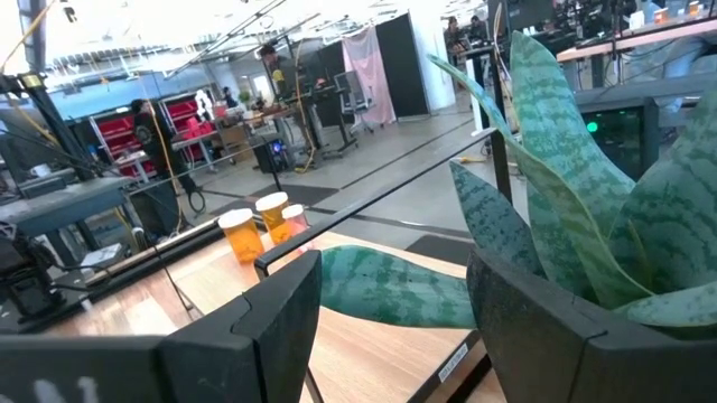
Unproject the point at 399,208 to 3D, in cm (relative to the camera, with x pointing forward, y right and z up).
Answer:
(290.9, 30.9, -4.6)

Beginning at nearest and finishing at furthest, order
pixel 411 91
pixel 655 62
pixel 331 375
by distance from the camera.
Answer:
pixel 331 375
pixel 655 62
pixel 411 91

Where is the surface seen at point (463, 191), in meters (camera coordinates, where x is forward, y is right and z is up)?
(0.169, 0.048, 0.005)

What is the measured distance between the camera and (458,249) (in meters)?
2.102

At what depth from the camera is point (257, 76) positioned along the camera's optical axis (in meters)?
5.099

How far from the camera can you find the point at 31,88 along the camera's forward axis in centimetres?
125.5

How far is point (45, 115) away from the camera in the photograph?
51.46 inches

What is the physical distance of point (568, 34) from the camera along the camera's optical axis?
9.635 feet

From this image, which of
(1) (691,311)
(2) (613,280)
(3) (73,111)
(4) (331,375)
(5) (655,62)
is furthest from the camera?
(3) (73,111)

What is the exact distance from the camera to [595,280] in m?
0.129

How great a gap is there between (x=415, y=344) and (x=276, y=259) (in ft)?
0.530

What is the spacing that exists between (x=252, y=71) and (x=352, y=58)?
144.7cm

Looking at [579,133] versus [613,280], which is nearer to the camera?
[613,280]

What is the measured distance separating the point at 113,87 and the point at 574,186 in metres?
5.532

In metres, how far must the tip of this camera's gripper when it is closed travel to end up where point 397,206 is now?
2.870

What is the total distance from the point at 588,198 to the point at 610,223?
14 mm

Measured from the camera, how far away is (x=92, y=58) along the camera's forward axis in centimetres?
429.7

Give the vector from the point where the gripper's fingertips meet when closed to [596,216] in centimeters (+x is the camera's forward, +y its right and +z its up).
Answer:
(5.1, 9.5, 1.2)

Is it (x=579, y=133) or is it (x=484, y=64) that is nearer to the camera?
(x=579, y=133)

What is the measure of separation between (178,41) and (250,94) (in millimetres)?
1090

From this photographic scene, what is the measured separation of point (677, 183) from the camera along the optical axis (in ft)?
0.428

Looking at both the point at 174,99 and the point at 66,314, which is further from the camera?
the point at 174,99

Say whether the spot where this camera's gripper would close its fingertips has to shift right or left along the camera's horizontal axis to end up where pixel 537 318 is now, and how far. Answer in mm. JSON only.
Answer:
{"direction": "right", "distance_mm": 23}

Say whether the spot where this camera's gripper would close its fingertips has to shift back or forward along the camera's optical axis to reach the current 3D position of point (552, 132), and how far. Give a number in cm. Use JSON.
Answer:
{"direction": "forward", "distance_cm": 6.4}

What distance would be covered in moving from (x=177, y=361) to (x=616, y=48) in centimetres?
293.5

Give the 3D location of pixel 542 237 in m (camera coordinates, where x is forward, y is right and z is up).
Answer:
(0.160, 0.082, -0.016)

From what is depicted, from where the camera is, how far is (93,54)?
429.3 centimetres
